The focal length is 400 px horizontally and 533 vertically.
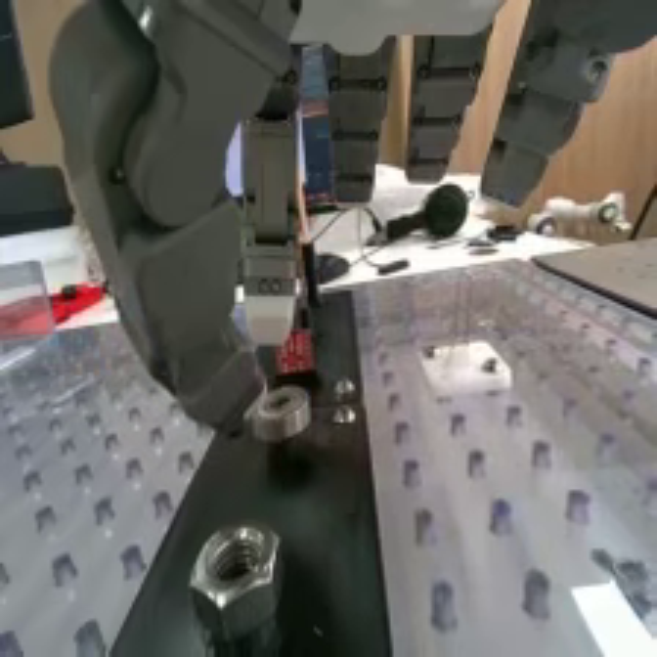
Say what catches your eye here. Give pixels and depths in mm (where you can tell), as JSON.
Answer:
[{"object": "bearing", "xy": [283, 415], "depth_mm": 148}, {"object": "black strip", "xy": [329, 505], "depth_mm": 130}, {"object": "metal hex nut", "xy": [236, 573]}]

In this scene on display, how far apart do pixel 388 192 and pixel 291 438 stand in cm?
96.6

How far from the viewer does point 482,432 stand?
0.545 feet

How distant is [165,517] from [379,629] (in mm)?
93

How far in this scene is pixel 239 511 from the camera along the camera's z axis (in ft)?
0.435

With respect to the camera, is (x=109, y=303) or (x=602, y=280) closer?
(x=602, y=280)

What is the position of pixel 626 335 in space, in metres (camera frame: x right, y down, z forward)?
(0.164, 0.004, 0.223)

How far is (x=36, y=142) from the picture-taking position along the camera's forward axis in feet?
8.633

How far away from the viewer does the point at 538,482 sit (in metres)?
0.137

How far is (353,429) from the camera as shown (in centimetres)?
16.7

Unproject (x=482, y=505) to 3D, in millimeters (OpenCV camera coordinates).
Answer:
(49, 44, 131)

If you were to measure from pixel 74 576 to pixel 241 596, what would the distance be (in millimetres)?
83

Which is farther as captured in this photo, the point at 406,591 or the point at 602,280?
the point at 602,280

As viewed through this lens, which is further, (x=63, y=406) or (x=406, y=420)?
(x=63, y=406)

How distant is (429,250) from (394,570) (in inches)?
31.89

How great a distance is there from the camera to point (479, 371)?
0.647 feet

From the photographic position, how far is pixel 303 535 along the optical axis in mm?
120

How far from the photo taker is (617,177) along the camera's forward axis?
2515 mm
